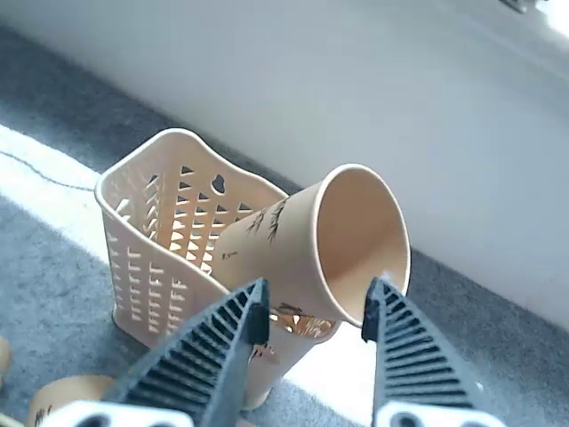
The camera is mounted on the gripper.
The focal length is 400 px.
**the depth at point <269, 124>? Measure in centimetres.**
43.0 cm, roughly.

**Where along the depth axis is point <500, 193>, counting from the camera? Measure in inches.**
It's 15.2 in away.

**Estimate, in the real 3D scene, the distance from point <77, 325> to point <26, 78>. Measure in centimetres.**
I get 29.2 cm.

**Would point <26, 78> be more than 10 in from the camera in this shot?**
yep

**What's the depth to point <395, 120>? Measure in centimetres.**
Approximately 37.4 cm.

